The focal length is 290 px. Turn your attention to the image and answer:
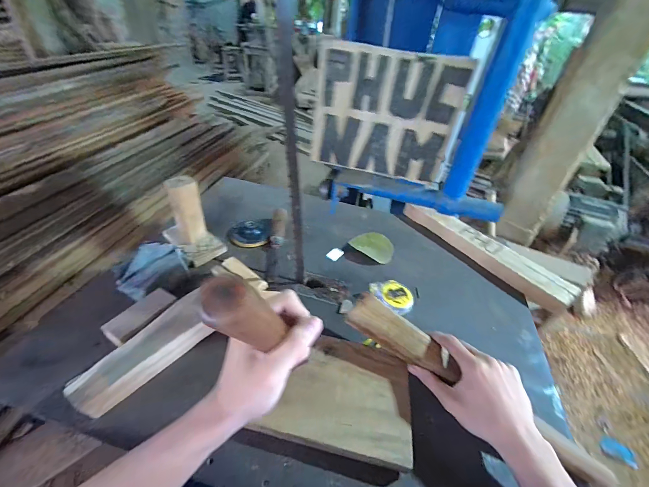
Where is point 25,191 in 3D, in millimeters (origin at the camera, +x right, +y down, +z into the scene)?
(-1144, -201, 1117)

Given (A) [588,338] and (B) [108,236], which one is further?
(A) [588,338]

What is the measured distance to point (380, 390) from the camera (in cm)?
39.8

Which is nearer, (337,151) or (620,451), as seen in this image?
(337,151)

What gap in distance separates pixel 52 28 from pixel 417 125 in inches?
96.32

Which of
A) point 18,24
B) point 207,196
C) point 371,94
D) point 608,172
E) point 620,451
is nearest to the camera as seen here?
point 371,94

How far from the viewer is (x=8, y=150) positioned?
1.108 meters

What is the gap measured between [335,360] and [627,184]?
67.72 inches

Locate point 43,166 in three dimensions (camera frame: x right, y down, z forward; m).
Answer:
(-1.122, -0.307, 1.167)

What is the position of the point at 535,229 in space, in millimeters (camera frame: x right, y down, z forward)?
(831, -56, 1146)

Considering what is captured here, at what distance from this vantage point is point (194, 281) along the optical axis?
21.68 inches

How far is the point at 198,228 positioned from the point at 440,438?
53.8 cm

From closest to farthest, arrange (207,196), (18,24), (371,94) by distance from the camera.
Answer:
(371,94) < (207,196) < (18,24)

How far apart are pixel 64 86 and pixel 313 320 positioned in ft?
5.929

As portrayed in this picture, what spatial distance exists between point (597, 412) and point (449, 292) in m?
1.291

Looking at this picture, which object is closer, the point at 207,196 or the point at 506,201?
the point at 207,196

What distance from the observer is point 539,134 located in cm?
101.1

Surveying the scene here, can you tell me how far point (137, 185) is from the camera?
1.416m

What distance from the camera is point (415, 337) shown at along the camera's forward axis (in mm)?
412

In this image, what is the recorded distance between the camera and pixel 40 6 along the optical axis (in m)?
1.628

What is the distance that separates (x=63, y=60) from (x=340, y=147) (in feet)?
6.790

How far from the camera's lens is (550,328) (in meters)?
1.470

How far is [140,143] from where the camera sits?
1.444 metres
